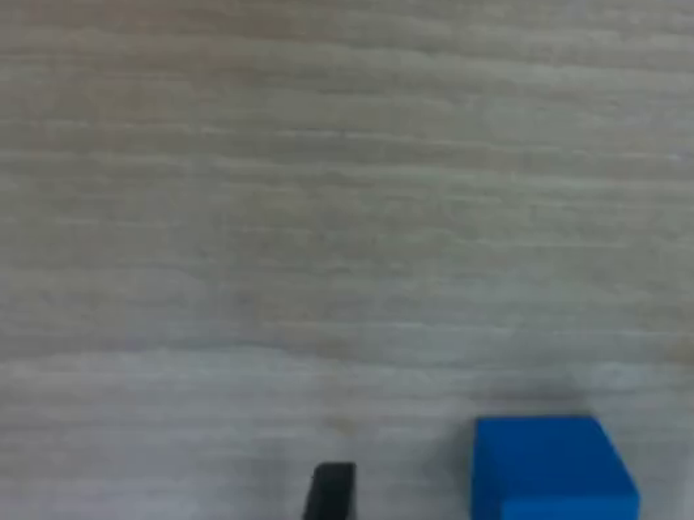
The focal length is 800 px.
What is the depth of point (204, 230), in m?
0.15
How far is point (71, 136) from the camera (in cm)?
14.1
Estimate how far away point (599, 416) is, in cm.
16.8
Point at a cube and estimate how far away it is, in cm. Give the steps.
Location: (541, 468)
Edge pixels: (473, 467), (625, 467)
Span in pixels = 625 - 473 = 152 px
Real span ≈ 3.1 cm
Depth = focal length * real span / span in pixels = 800 * 3.1 / 152 = 16.3 cm
